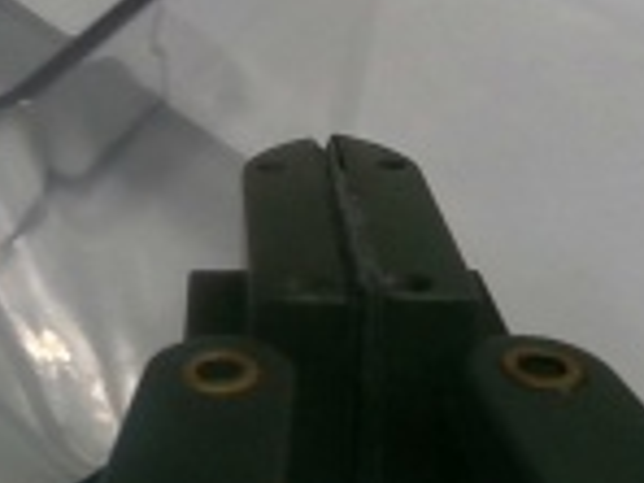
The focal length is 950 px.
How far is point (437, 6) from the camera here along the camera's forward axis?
0.188 metres

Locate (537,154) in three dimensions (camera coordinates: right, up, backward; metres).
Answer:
(0.038, 0.016, -0.171)

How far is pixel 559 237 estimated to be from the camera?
162 millimetres

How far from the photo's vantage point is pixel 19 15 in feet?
0.591

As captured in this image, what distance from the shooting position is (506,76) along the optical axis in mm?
180

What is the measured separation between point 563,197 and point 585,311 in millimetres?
21

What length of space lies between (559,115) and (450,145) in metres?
0.022

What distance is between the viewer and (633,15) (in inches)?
7.50

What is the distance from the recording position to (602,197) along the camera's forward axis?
16.7 centimetres

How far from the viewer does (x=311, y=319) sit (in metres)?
0.079

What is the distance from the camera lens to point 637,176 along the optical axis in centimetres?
17.0

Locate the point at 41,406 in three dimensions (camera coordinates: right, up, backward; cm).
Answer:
(-4.0, -2.3, -13.4)

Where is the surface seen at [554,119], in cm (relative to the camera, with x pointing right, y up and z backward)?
(4.2, 2.3, -17.5)

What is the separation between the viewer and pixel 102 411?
12.9 cm
